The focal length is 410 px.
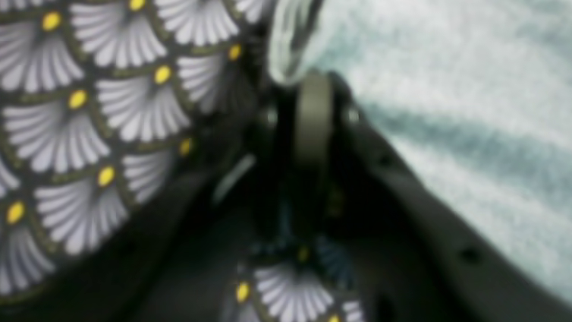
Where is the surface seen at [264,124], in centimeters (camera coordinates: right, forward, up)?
(-0.5, 9.5, 0.8)

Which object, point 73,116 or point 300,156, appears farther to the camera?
point 73,116

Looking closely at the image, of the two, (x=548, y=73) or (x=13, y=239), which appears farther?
(x=548, y=73)

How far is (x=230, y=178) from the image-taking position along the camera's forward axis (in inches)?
3.23

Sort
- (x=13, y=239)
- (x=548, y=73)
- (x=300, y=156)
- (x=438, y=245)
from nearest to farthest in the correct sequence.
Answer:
(x=438, y=245) → (x=300, y=156) → (x=13, y=239) → (x=548, y=73)

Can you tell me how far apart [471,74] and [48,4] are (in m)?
0.161

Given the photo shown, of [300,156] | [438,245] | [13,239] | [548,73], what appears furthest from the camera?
[548,73]

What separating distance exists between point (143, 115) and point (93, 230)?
0.040m

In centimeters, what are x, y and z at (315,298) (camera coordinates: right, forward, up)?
(1.1, 16.2, -5.2)

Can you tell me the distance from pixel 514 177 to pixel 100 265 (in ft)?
0.532

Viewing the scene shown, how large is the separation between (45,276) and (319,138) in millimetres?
98

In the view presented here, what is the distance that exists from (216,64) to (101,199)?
6.0 cm

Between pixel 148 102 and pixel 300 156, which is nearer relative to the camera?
pixel 300 156

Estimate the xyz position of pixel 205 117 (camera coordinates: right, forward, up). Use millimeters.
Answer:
(-29, 148, 16)

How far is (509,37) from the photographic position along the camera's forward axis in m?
0.177

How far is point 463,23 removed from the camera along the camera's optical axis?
0.559 ft

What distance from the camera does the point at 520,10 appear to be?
0.177m

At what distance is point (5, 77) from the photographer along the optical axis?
0.131 meters

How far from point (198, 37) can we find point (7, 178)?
3.00 inches

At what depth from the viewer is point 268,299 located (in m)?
0.158

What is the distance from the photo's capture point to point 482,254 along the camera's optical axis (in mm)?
64

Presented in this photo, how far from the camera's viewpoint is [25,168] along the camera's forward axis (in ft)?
0.434

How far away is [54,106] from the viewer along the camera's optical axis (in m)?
0.135
